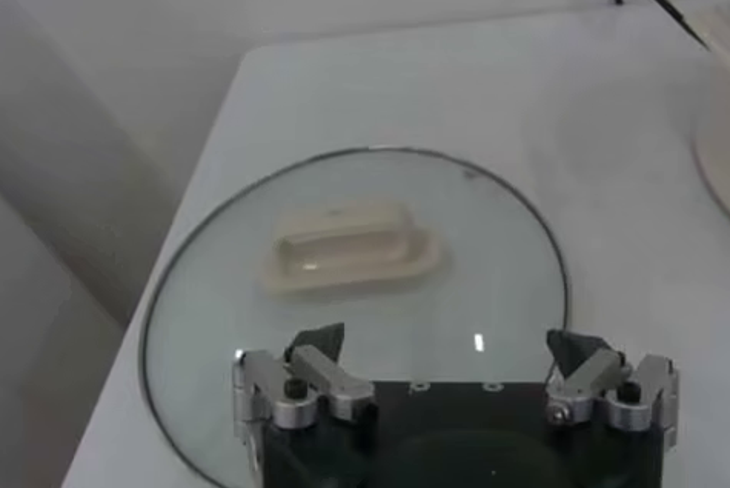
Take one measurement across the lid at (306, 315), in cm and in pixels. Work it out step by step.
Actual span ≈ 28.4 cm
Opposite edges: (141, 378), (545, 224)
Apparent span = √((545 - 141)² + (378 - 224)²) = 432 px
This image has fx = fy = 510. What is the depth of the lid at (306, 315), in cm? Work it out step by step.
Depth = focal length × actual span / apparent span = 510 × 28.4 / 432 = 33.5 cm
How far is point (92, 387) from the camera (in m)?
0.663
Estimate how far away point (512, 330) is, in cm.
31.2
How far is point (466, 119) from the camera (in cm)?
46.8
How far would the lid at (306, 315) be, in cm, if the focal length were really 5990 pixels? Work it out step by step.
Depth = focal length × actual span / apparent span = 5990 × 28.4 / 432 = 393.8 cm
